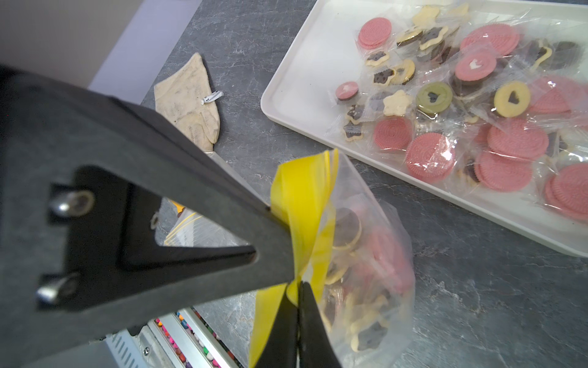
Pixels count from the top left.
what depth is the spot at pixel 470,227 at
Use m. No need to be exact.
0.21 meters.
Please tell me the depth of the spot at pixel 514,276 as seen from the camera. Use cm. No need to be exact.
19 centimeters.
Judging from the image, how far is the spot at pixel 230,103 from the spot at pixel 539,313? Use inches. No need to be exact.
18 inches.
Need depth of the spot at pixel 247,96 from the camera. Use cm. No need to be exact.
37 centimeters.
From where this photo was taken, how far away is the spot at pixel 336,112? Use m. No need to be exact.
0.29 meters.
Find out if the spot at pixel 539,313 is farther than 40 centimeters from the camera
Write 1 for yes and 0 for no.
0
